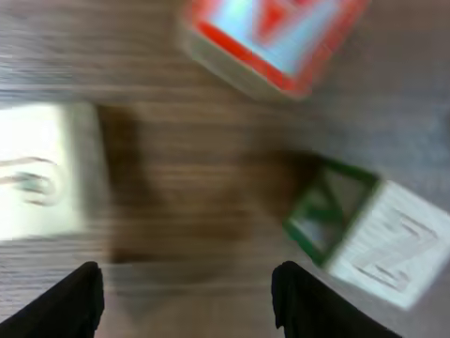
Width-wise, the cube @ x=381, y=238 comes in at 3 cm.
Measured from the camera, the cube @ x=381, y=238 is 8 cm away.
